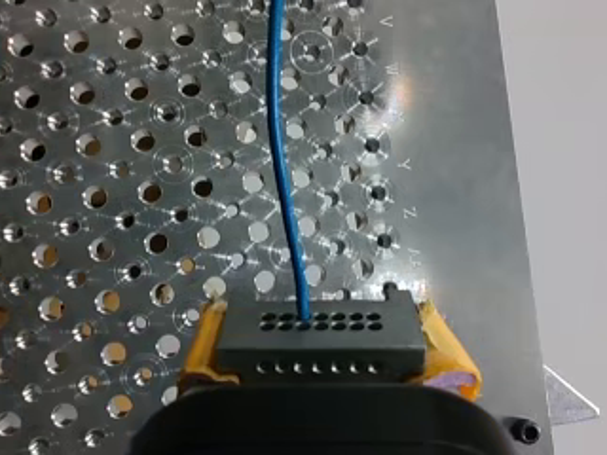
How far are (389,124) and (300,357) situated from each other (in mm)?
149

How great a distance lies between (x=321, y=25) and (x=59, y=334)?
15.9 centimetres

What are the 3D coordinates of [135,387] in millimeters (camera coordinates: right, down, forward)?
(-64, 61, 217)

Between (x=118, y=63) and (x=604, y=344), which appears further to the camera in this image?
(x=604, y=344)

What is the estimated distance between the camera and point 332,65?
23.6 centimetres

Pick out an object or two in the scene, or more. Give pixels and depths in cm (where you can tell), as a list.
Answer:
- dark connector (321, 357): 11.0 cm
- table (50, 200): 21.8 cm
- blue cable (283, 171)

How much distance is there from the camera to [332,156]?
0.233 m

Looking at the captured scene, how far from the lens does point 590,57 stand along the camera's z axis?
0.870 ft

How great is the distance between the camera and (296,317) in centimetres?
12.1

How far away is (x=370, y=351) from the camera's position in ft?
0.360

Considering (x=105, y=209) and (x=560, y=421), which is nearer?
(x=105, y=209)

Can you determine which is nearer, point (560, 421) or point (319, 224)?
point (319, 224)

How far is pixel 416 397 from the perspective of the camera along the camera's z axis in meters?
0.079

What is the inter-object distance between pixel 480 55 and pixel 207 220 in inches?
5.31

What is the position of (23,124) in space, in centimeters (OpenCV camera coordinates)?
(-10.5, -3.9, 21.8)

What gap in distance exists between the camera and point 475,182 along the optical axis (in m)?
0.241

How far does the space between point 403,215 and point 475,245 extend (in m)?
0.034

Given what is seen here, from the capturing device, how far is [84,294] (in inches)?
8.53
